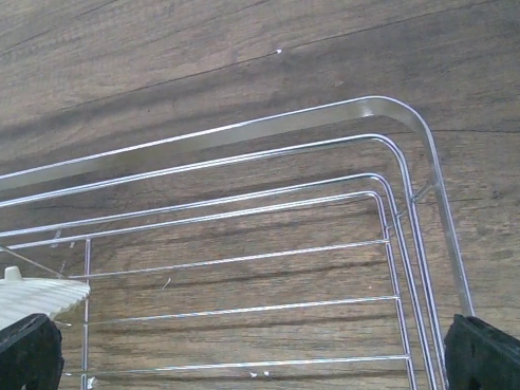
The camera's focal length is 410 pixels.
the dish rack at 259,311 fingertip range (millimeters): 172
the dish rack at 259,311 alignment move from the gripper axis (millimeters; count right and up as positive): 5, -108
